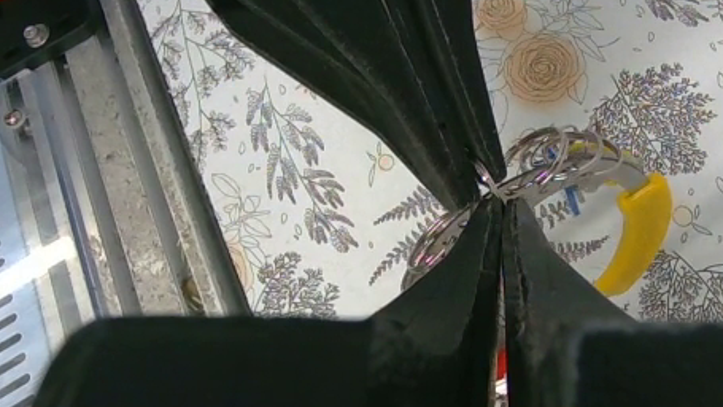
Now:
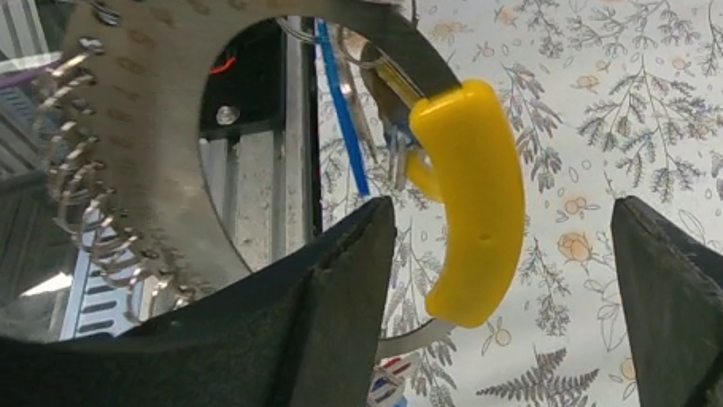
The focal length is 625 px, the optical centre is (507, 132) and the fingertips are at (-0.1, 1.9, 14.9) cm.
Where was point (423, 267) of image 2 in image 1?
[290, 121]
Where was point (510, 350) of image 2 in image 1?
[395, 173]
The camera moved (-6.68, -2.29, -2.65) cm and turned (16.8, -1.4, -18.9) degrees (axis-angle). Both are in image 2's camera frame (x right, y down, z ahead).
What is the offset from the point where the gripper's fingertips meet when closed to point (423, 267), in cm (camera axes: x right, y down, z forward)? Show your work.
In image 1: (290, 121)
Lens distortion: small
Without the rotation = (290, 121) rotated by (-16.8, 1.4, 18.9) degrees = (287, 235)
Shift in x = 287 - 423 = -136 px
Pixels from centre = 287 - 507 = -220 px
Depth = (focal length * move right - pixels from centre * move ahead) / shift = (625 * (-6.68) - (-220) * (-2.65)) / (-136) = (-4175 - 583) / (-136) = -4758 / (-136) = 35.0 cm
Right of the camera = (x - centre x) * depth / focal length = (423 - 507) * 35.0 / 625 = -4.7 cm
Down from the camera = (y - centre y) * depth / focal length = (267 - 132) * 35.0 / 625 = 7.6 cm
Offset = (right, down, depth) - fingertips = (-4.7, 7.6, 35.0) - (-0.1, 1.9, 14.9) = (-4.6, 5.7, 20.1) cm
Between the fingers? no
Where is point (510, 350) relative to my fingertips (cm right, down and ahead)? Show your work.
In image 1: (395, 173)
Lens distortion: small
Without the rotation = (395, 173) rotated by (-16.8, 1.4, 18.9) degrees = (366, 323)
Shift in x = 366 - 510 = -144 px
Pixels from centre = 366 - 507 = -141 px
Depth = (focal length * move right - pixels from centre * move ahead) / shift = (625 * (-6.68) - (-141) * (-2.65)) / (-144) = (-4175 - 373.65) / (-144) = -4548.65 / (-144) = 31.6 cm
Right of the camera = (x - centre x) * depth / focal length = (510 - 507) * 31.6 / 625 = 0.2 cm
Down from the camera = (y - centre y) * depth / focal length = (350 - 132) * 31.6 / 625 = 11.0 cm
Offset = (right, down, depth) - fingertips = (0.2, 11.0, 31.6) - (-0.1, 1.9, 14.9) = (0.3, 9.1, 16.7) cm
Between the fingers? no
